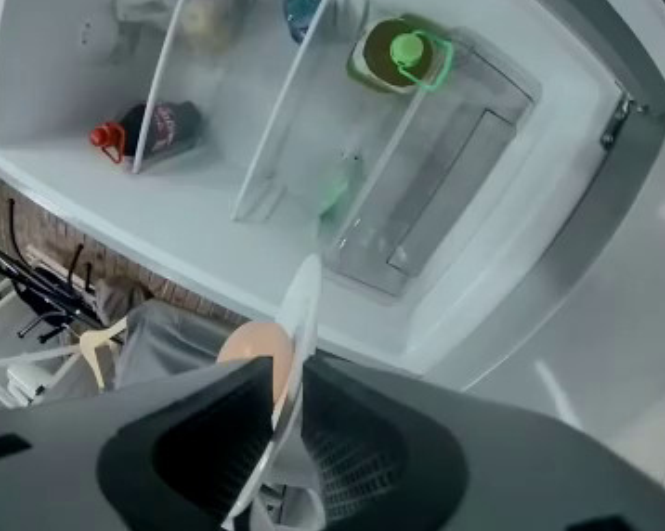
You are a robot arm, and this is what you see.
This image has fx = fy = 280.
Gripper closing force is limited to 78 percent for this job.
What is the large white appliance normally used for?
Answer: Keeping food and drinks cold
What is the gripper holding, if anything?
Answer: The gripper is holding a thin white object that looks like a plate seen edge-on.
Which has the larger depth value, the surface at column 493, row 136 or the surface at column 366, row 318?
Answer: surface at column 366, row 318
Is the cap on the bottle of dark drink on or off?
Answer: On
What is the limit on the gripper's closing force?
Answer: The gripper's closing force is limited to 78 percent.
